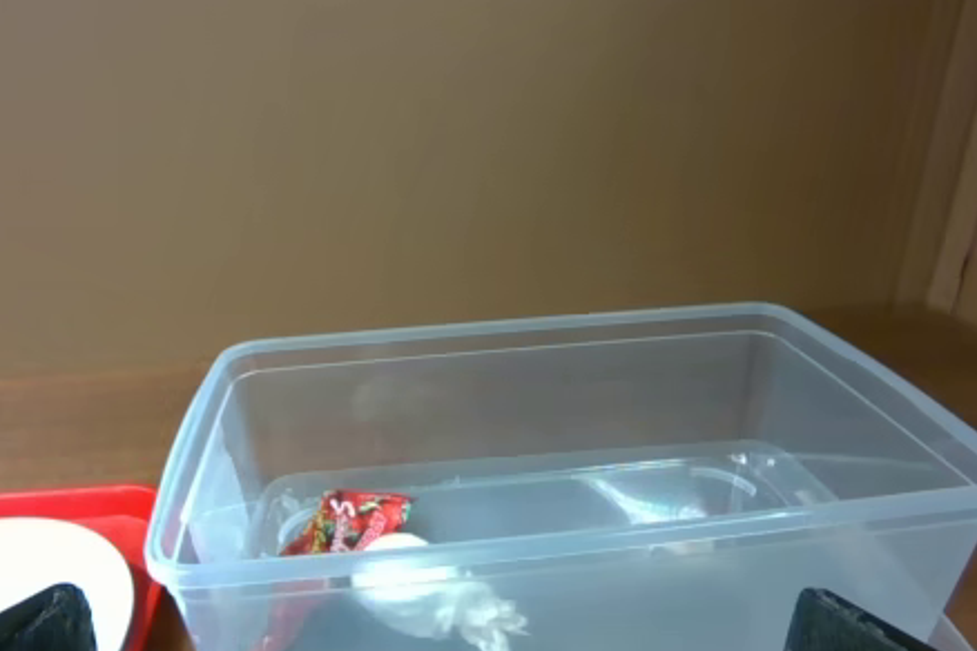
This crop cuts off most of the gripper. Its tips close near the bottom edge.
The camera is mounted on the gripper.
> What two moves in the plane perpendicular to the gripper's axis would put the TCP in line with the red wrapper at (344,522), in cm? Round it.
Left 5 centimetres, then down 17 centimetres
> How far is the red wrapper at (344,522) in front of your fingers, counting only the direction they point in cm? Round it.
24 centimetres
